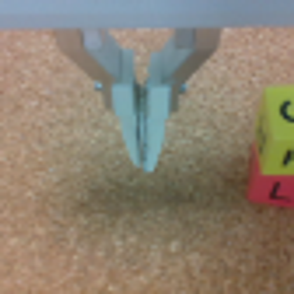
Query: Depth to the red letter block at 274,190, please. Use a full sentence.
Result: The scene depth at the red letter block at 274,190 is 21.1 centimetres.
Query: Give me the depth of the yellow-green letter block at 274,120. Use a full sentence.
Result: The yellow-green letter block at 274,120 is at a depth of 17.5 centimetres.
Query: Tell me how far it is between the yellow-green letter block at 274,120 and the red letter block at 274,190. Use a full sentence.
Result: The 3D distance between the yellow-green letter block at 274,120 and the red letter block at 274,190 comes to 5.3 centimetres.
